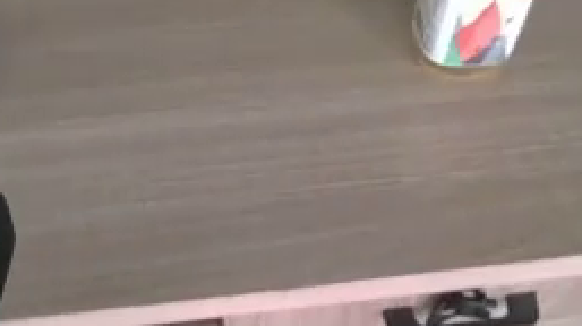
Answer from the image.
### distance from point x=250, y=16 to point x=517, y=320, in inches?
11.3 inches

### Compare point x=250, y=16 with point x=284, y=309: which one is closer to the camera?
point x=284, y=309

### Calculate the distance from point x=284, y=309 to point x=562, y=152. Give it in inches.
8.2 inches

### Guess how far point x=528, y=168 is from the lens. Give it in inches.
18.9 inches

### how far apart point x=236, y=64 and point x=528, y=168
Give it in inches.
8.0 inches

